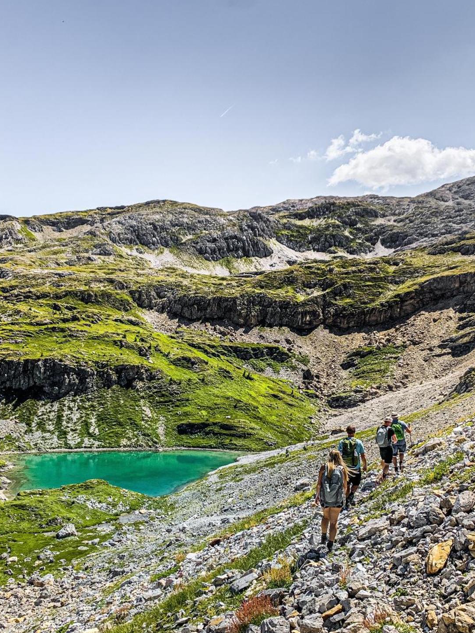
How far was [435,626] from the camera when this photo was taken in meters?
7.77

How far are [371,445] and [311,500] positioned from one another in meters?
33.5

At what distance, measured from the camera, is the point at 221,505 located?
160ft

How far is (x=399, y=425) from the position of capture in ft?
79.4

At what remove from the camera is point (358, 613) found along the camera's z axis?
8955mm

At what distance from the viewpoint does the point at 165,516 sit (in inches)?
2029

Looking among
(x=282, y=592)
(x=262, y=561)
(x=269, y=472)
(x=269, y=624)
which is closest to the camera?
(x=269, y=624)

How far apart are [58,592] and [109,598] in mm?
8363

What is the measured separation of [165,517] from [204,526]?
597 inches

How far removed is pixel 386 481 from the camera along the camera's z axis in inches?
830

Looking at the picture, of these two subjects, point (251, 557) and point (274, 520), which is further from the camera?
point (274, 520)

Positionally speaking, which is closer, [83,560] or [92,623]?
[92,623]

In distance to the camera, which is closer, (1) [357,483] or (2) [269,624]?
(2) [269,624]

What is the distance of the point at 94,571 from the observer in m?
30.8

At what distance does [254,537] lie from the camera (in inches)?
883

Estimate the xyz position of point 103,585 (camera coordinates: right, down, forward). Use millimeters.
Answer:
(-9400, 18954, 26646)

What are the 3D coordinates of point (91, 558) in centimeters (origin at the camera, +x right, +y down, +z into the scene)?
(-1315, 2206, 3452)

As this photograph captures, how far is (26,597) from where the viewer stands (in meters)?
27.6

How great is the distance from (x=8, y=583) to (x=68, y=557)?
6232mm

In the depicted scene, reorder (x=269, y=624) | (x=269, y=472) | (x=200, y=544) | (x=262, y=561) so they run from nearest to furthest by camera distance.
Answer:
(x=269, y=624)
(x=262, y=561)
(x=200, y=544)
(x=269, y=472)

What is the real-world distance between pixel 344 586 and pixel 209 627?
441 centimetres

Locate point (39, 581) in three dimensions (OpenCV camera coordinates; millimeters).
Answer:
(-15576, 21018, 29844)

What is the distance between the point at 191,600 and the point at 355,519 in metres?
7.31
